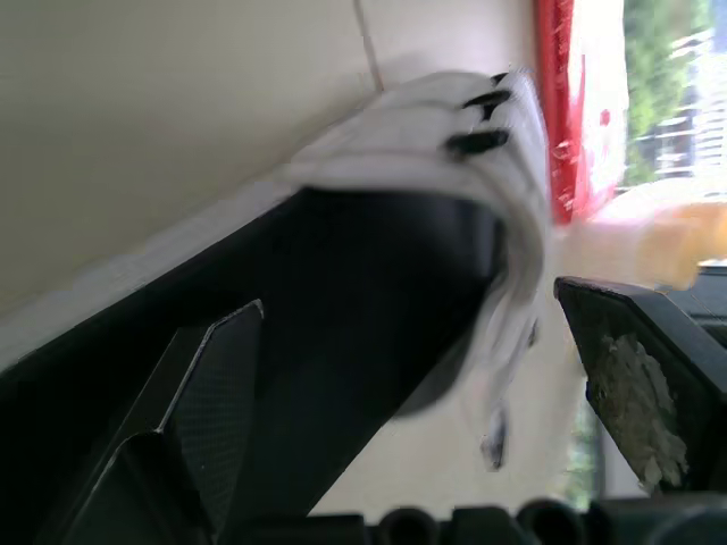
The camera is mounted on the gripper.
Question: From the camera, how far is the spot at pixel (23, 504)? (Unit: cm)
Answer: about 8.4 cm

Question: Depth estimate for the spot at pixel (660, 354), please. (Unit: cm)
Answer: about 6.9 cm

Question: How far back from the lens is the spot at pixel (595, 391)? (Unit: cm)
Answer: about 8.8 cm

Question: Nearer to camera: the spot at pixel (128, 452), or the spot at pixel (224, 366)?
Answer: the spot at pixel (128, 452)

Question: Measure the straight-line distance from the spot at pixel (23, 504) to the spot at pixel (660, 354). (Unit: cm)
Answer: about 11.7 cm

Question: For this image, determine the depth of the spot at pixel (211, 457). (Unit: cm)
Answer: about 7.2 cm

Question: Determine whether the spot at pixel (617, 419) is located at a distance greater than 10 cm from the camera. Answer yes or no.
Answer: no

